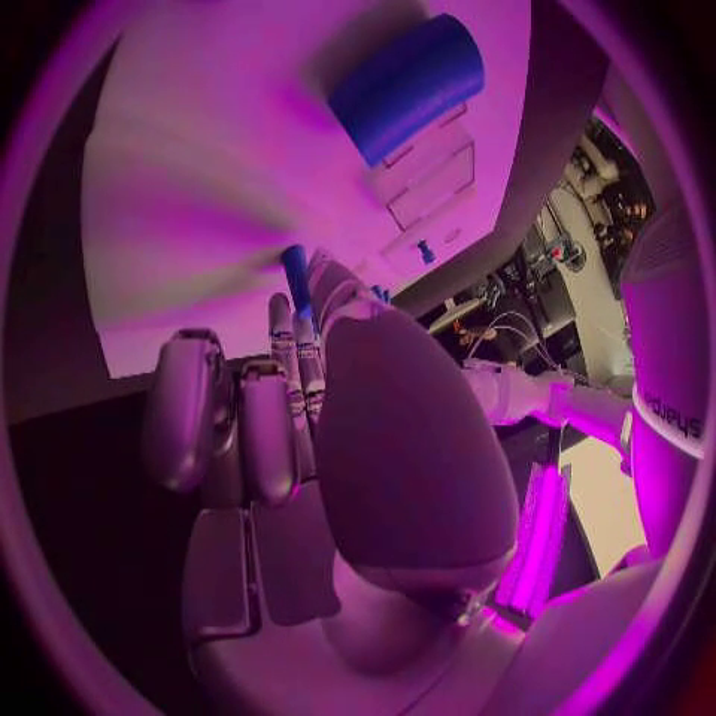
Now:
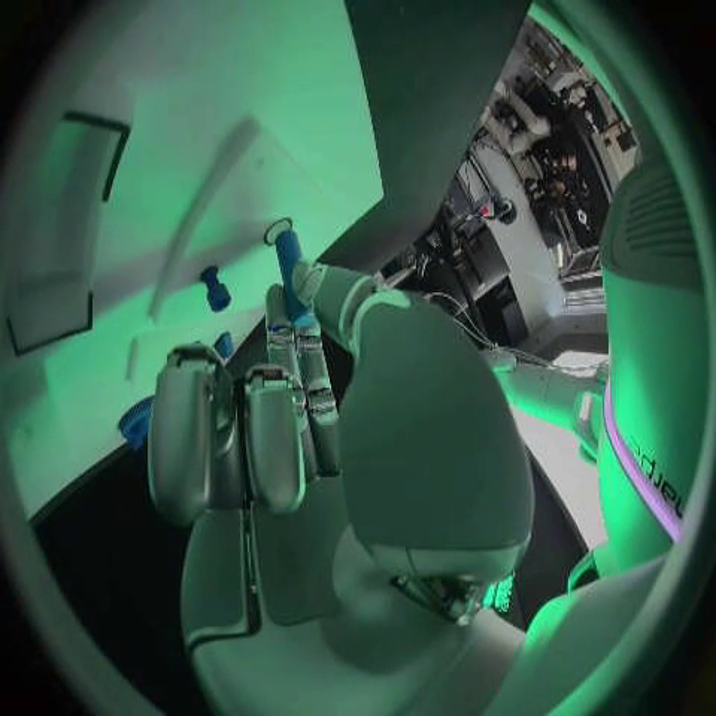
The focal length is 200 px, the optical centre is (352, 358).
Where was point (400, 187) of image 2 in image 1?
[502, 225]
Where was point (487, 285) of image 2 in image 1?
[554, 327]
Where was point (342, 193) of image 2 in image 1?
[478, 224]
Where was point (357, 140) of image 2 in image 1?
[495, 199]
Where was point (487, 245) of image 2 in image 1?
[556, 287]
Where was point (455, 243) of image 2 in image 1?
[530, 278]
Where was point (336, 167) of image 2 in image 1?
[483, 210]
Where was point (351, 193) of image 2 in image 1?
[481, 225]
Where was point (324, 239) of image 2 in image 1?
[457, 249]
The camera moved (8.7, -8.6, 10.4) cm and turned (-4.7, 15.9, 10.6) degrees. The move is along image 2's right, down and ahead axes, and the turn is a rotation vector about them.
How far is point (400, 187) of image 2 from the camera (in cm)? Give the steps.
Same point in image 1: (502, 225)
Lens distortion: too large to triangulate
Depth by eye ≈ 20.0 cm
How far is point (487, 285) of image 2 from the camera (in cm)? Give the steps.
Same point in image 1: (554, 327)
Lens distortion: too large to triangulate
Depth by eye ≈ 116.4 cm
